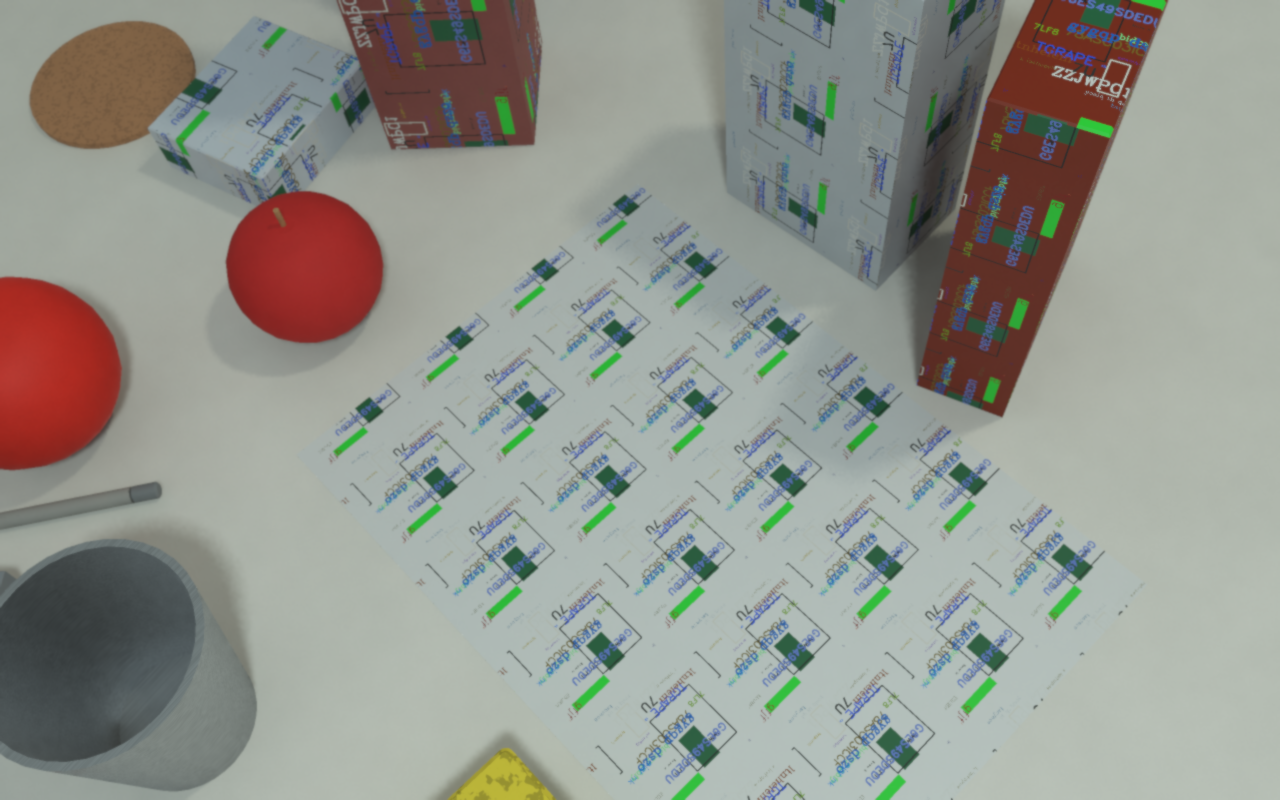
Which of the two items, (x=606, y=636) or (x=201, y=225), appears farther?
(x=201, y=225)

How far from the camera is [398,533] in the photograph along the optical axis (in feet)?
1.744

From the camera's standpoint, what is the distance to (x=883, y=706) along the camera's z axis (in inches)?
18.94

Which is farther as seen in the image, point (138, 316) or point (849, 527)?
point (138, 316)

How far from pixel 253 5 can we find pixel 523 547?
1.221ft

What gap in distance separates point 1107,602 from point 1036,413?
0.288 feet

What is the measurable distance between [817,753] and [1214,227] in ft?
1.023

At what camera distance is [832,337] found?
1.851ft

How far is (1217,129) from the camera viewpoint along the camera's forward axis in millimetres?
607

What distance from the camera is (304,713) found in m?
0.496

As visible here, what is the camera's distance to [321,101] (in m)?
0.616

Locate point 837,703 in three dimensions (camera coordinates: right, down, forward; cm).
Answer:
(7.7, 11.8, 48.3)

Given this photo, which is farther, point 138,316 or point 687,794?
point 138,316

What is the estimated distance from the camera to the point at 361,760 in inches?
19.11

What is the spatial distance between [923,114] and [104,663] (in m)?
0.384

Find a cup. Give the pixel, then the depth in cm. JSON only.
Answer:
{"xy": [119, 671], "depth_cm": 49.2}

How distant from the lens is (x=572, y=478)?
0.539m

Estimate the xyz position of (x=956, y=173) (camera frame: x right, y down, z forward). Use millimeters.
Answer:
(143, -102, 563)
